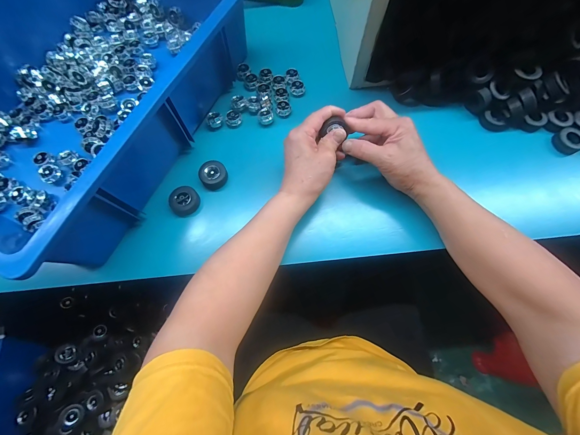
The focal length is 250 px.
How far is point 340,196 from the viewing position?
359mm

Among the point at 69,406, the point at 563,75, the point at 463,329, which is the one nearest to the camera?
the point at 563,75

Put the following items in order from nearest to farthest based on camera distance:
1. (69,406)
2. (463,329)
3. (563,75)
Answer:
1. (563,75)
2. (69,406)
3. (463,329)

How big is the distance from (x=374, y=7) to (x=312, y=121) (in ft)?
0.52

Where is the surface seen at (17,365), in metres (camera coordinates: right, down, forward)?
(-0.492, 0.267, 0.458)

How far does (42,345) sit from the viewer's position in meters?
0.48

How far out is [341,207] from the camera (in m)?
0.35

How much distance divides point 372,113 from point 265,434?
35.9 cm

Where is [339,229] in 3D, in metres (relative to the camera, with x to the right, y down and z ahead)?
(0.067, 0.017, 0.343)

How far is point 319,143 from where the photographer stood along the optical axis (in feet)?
1.05

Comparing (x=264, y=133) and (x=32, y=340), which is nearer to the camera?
(x=264, y=133)

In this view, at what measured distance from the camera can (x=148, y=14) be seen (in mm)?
455

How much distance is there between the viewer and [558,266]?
267mm

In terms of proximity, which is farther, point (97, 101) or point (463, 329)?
point (463, 329)

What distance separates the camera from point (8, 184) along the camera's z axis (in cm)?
34.4

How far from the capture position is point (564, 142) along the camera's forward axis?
1.232ft

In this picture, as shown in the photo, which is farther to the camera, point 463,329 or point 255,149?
point 463,329

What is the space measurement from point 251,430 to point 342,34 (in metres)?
0.57

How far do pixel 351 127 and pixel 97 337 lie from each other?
1.887 ft

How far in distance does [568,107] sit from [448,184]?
279mm

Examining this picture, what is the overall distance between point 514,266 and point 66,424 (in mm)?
714

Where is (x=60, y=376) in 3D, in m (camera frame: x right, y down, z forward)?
(-0.432, 0.299, 0.478)

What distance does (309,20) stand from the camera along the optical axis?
0.48 m
